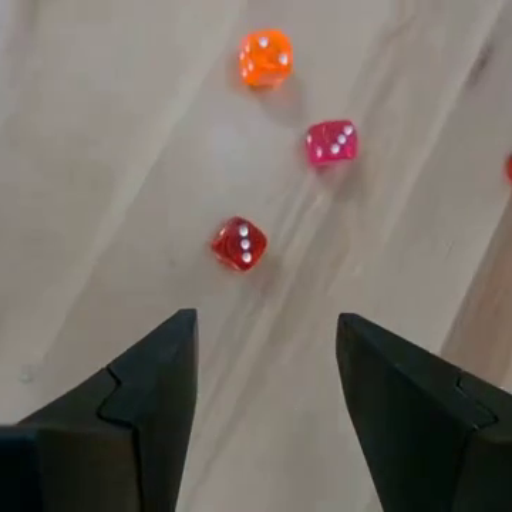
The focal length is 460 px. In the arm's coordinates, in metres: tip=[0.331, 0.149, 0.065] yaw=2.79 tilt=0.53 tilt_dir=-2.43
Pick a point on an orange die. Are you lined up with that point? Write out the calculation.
Orange die: pixel (266, 61)
Going straight down, the gripper lands at: (215, 331)
Offset right in the image ≈ 0.012 m
Offset up in the image ≈ 0.089 m
Image right, in the arm's axes = (cos(yaw), sin(yaw)) = (cos(2.79), sin(2.79)) = (-0.939, 0.344)
Image up, in the arm's axes = (-sin(yaw), cos(yaw)) = (-0.344, -0.939)
Move = offset right * image right + offset up * image up = 0.012 * (-0.939, 0.344) + 0.089 * (-0.344, -0.939) = (-0.042, -0.079) m
Target = tip + move = (0.331, 0.149) + (-0.042, -0.079) = (0.289, 0.070) m
Distance to move = sqrt((-0.042)^2 + (-0.079)^2) = 0.089 m
Lined up (within 0.02 m)? 0.089 >= 0.02, so no
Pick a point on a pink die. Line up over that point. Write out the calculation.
Pink die: pixel (332, 142)
Going straight down, the gripper lands at: (215, 331)
Offset right in the image ≈ 0.037 m
Offset up in the image ≈ 0.065 m
Image right, in the arm's axes = (cos(yaw), sin(yaw)) = (cos(2.79), sin(2.79)) = (-0.939, 0.344)
Image up, in the arm's axes = (-sin(yaw), cos(yaw)) = (-0.344, -0.939)
Move = offset right * image right + offset up * image up = 0.037 * (-0.939, 0.344) + 0.065 * (-0.344, -0.939) = (-0.057, -0.048) m
Target = tip + move = (0.331, 0.149) + (-0.057, -0.048) = (0.274, 0.101) m
Distance to move = sqrt((-0.057)^2 + (-0.048)^2) = 0.075 m
Already lined up (within 0.02 m)? 0.075 >= 0.02, so no
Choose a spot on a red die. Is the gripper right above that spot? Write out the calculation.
Red die: pixel (239, 242)
Going straight down, the gripper lands at: (215, 331)
Offset right in the image ≈ 0.004 m
Offset up in the image ≈ 0.029 m
Image right, in the arm's axes = (cos(yaw), sin(yaw)) = (cos(2.79), sin(2.79)) = (-0.939, 0.344)
Image up, in the arm's axes = (-sin(yaw), cos(yaw)) = (-0.344, -0.939)
Move = offset right * image right + offset up * image up = 0.004 * (-0.939, 0.344) + 0.029 * (-0.344, -0.939) = (-0.014, -0.026) m
Target = tip + move = (0.331, 0.149) + (-0.014, -0.026) = (0.317, 0.123) m
Distance to move = sqrt((-0.014)^2 + (-0.026)^2) = 0.030 m
Lined up (within 0.02 m)? 0.030 >= 0.02, so no
